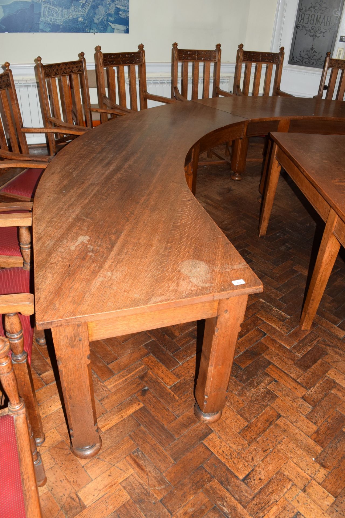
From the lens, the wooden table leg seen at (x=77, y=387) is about 2.33 m away.
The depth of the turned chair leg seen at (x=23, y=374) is 2.25 m.
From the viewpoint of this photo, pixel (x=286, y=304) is 3.62 m away.
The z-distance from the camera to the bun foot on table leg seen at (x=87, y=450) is 2.60 m.
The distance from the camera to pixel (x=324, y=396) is 2.97 m.
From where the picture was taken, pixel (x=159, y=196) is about 2.85 m away.
